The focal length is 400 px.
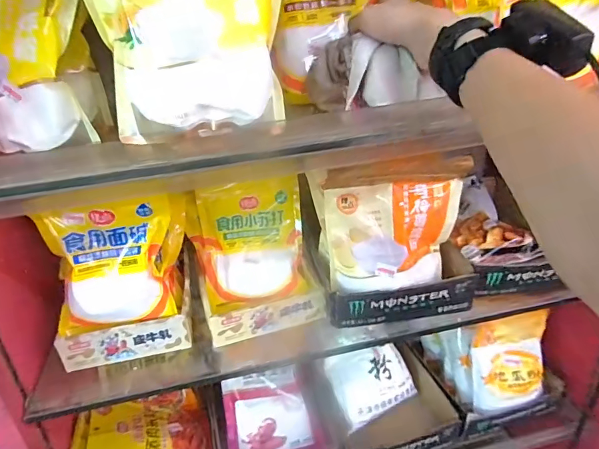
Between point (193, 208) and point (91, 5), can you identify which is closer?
point (91, 5)

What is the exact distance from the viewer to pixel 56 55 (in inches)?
12.64

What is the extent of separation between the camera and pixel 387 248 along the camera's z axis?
1.558ft

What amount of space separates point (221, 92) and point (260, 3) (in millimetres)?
76

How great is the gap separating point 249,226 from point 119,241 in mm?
179

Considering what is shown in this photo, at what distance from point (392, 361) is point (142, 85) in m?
0.584

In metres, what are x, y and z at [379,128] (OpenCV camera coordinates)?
(0.080, -0.098, 0.406)

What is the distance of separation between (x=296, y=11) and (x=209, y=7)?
213mm

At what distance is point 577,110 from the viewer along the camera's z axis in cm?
24.0

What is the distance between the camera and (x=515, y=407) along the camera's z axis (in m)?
0.645

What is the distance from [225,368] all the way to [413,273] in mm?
365

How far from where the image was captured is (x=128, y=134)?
0.990 ft

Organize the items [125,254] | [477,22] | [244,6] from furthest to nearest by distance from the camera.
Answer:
[125,254] → [477,22] → [244,6]

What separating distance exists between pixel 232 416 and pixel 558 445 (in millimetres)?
597

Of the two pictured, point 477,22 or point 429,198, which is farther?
point 429,198

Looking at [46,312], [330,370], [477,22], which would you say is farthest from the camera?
[330,370]

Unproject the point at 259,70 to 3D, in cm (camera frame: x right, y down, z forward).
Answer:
(-3.2, -12.3, 31.0)

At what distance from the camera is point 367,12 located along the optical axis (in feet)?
1.270

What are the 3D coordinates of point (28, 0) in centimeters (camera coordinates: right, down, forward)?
(-23.4, -19.4, 31.4)

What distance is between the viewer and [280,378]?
664 millimetres

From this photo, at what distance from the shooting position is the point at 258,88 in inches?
12.43

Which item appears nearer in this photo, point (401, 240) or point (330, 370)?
point (401, 240)

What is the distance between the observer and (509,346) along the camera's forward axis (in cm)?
67.0
